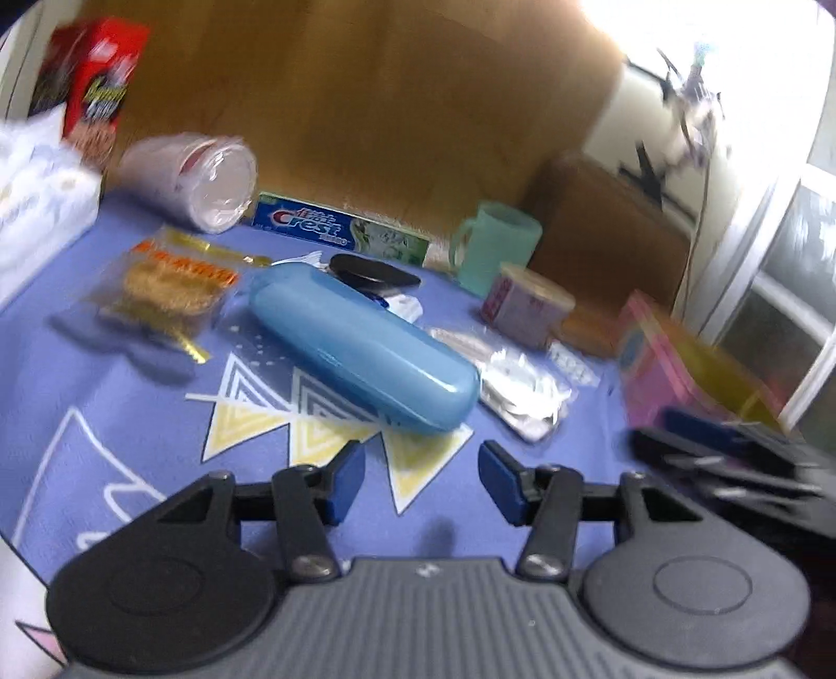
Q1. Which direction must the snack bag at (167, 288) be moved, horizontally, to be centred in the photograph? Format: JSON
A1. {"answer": "right"}

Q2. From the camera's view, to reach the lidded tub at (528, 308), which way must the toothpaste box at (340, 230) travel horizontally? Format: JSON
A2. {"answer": "right"}

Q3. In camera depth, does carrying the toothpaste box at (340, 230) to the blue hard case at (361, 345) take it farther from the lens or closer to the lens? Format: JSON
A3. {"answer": "closer"}

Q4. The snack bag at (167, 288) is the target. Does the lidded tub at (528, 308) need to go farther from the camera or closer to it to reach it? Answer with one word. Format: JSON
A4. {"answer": "closer"}

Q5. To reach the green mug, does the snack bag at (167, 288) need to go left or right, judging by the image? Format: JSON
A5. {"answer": "right"}

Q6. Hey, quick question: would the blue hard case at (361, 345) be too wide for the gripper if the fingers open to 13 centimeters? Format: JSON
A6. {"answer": false}

